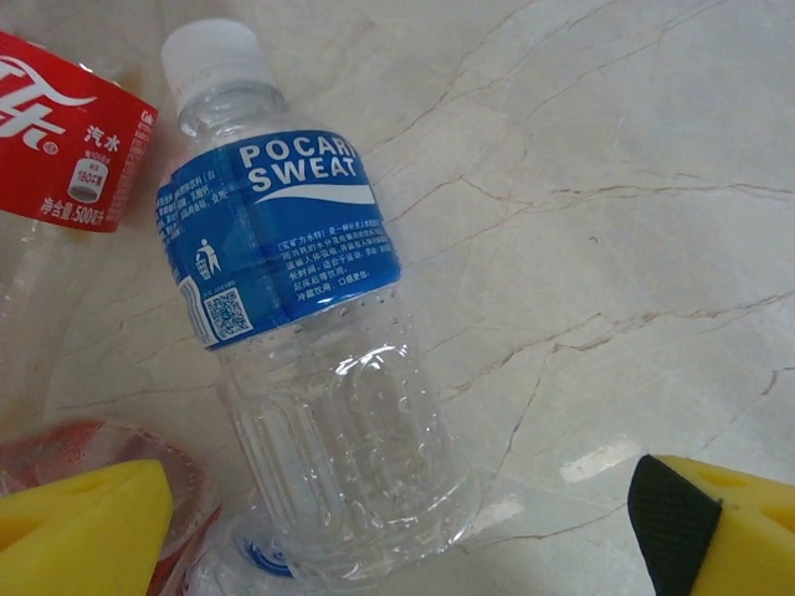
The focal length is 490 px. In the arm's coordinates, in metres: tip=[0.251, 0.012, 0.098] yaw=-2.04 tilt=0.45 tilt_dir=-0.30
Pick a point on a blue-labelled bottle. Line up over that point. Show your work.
Blue-labelled bottle: at (280, 248)
Where the gripper would land: (418, 391)
Error right in the image ≈ -0.031 m
Error up in the image ≈ 0.048 m
Image right, in the arm's axes = (cos(yaw), sin(yaw)) = (cos(-2.04), sin(-2.04)) = (-0.452, -0.892)
Image up, in the arm's axes = (-sin(yaw), cos(yaw)) = (0.892, -0.452)
Move = error right * image right + error up * image up = -0.031 * (-0.452, -0.892) + 0.048 * (0.892, -0.452) = (0.057, 0.006) m
Goal = tip + move = (0.251, 0.012) + (0.057, 0.006) = (0.308, 0.018) m
Length of the move = sqrt(0.057^2 + 0.006^2) = 0.057 m
Already lined up (within 0.02 m)? 0.057 >= 0.02, so no
